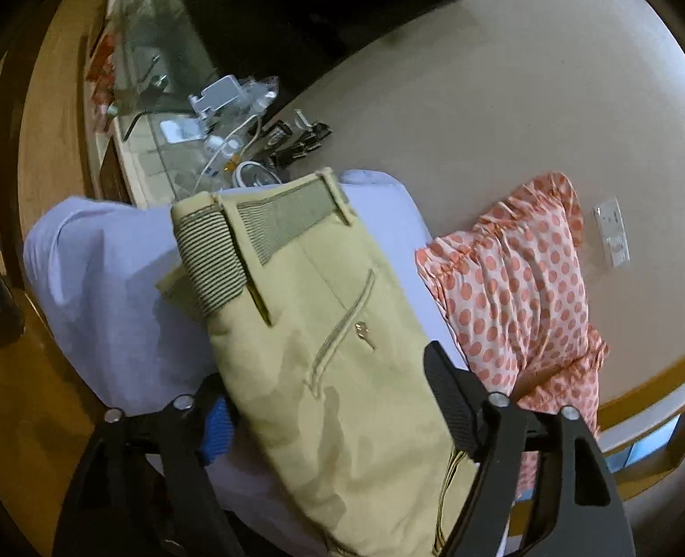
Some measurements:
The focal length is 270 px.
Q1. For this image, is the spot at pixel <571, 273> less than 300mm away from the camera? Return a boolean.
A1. False

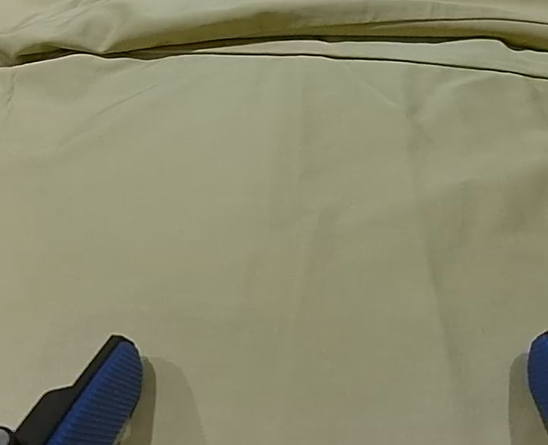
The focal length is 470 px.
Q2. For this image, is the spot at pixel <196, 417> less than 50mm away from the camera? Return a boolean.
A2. False

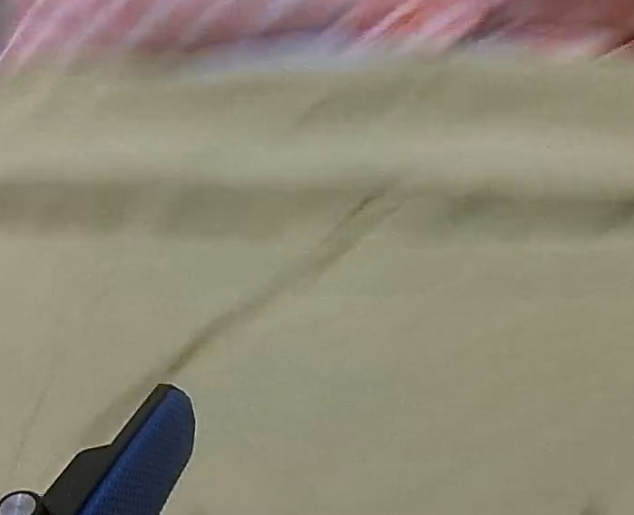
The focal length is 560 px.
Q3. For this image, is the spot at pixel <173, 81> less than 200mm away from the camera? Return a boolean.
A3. False

